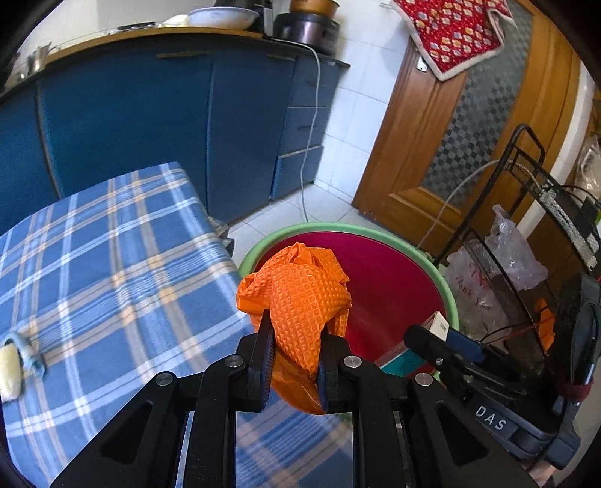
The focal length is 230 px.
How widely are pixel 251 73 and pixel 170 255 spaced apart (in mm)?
698

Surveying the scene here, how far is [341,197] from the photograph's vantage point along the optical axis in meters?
1.373

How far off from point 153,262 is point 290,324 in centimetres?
15.3

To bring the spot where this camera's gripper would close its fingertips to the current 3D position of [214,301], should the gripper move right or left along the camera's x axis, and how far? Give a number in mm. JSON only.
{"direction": "left", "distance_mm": 61}

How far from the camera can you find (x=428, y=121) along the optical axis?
783 mm

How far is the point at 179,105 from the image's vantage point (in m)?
0.463

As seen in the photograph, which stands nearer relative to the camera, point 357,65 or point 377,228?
point 357,65

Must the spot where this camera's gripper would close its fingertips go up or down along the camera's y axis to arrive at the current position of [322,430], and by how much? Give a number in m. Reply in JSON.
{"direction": "down", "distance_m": 0.075}

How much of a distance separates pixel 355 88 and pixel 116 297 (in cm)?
127.8

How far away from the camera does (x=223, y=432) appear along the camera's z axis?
44 mm

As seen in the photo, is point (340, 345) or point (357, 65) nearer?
point (340, 345)

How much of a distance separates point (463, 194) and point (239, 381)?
1.230 meters

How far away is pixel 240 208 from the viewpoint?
1002 millimetres

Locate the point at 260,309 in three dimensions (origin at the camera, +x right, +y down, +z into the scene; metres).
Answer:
(-0.018, 0.027, 0.115)

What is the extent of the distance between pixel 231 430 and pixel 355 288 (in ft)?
1.082

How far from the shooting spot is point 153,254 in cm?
18.3

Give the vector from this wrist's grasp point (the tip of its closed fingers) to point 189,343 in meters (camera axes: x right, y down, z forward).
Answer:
(-0.073, 0.025, 0.010)

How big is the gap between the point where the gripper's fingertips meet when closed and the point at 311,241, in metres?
0.187

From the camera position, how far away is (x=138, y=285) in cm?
15.9

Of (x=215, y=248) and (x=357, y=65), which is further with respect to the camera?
(x=357, y=65)

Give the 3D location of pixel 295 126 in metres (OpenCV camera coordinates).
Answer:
(0.001, -0.592, 0.937)

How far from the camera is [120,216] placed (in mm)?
206

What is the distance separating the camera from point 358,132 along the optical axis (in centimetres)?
108.5

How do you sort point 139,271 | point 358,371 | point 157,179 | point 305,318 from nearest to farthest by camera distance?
point 358,371
point 305,318
point 139,271
point 157,179

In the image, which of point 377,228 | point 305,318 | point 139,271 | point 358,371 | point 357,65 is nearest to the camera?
point 358,371

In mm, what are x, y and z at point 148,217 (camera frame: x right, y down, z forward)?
(-159, -42, 213)

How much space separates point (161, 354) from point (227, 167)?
771mm
